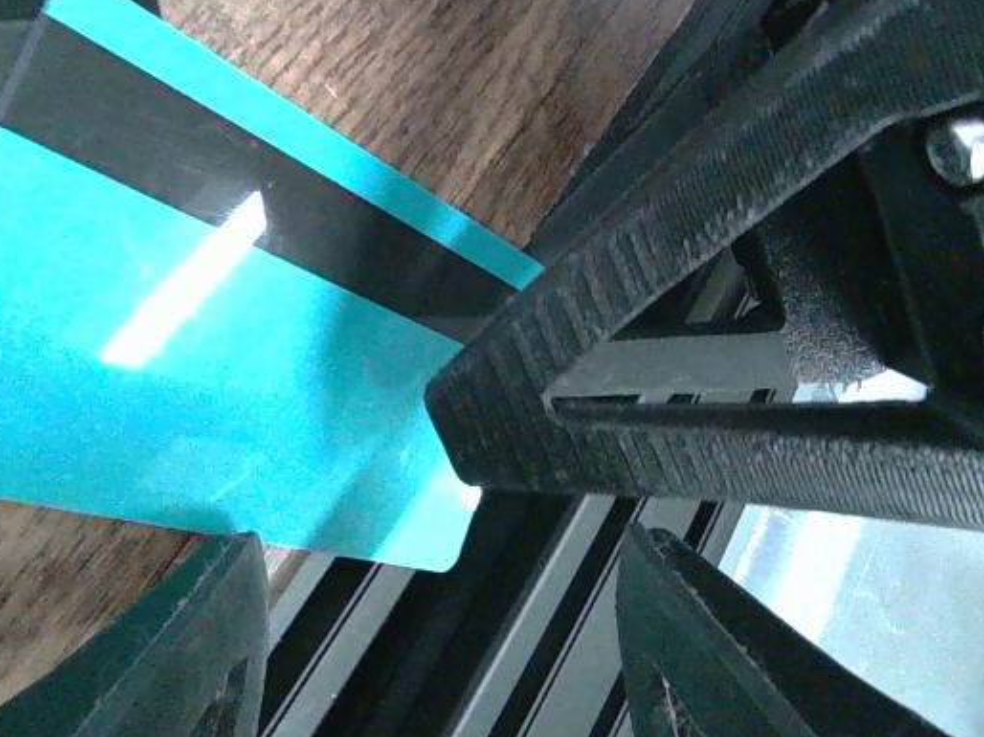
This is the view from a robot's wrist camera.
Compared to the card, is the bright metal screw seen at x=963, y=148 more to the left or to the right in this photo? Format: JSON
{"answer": "right"}
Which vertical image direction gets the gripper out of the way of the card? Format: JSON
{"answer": "down"}
